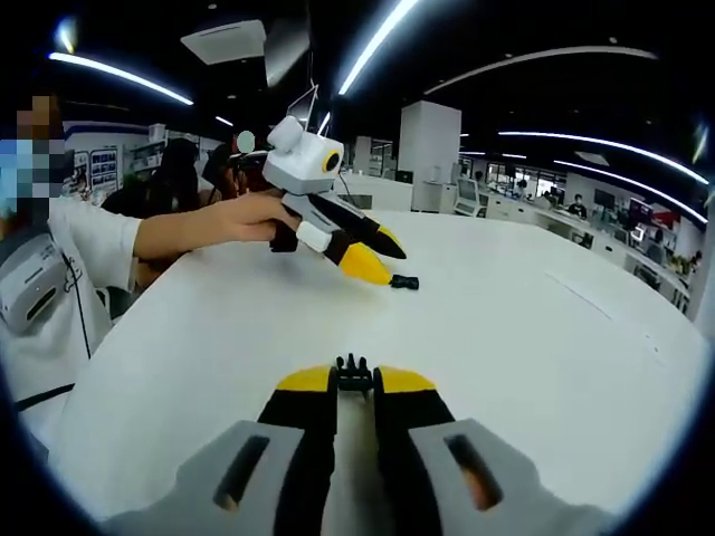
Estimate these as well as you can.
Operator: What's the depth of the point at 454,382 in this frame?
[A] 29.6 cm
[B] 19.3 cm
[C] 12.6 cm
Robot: C
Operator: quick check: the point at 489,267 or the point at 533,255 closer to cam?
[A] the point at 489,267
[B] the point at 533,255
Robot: A
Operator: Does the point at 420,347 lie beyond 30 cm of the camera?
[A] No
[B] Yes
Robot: A
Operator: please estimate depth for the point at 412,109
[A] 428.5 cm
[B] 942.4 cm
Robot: A
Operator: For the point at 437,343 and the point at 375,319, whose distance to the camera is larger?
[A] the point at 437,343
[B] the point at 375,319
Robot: B
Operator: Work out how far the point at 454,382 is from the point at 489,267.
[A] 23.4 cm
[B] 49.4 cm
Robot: A
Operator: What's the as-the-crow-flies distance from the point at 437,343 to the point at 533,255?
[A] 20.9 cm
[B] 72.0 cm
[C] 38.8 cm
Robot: C
